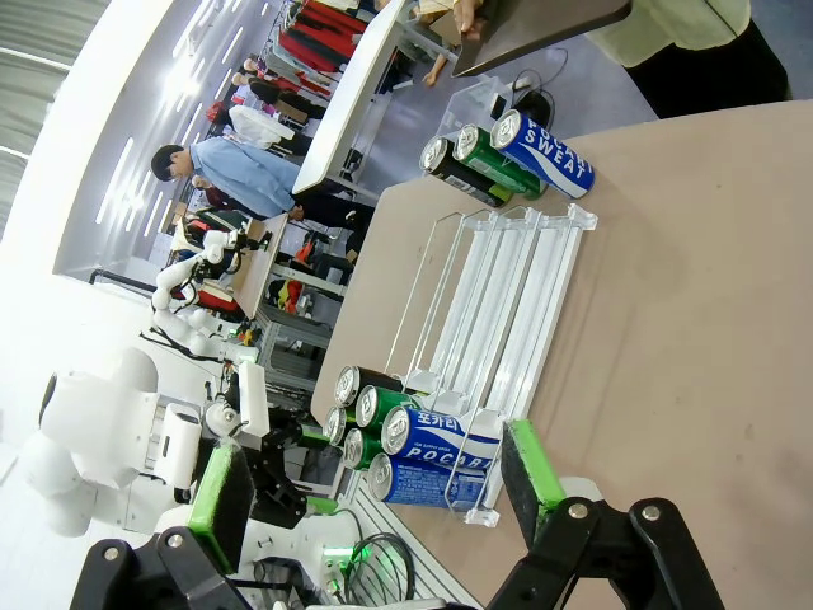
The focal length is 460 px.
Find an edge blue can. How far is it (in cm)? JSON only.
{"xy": [524, 140], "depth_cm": 48.7}
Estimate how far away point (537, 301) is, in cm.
54.4
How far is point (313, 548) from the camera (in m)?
0.981
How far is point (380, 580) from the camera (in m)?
0.868
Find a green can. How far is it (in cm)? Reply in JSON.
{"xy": [475, 153], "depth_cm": 56.1}
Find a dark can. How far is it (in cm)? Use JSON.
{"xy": [438, 162], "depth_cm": 59.9}
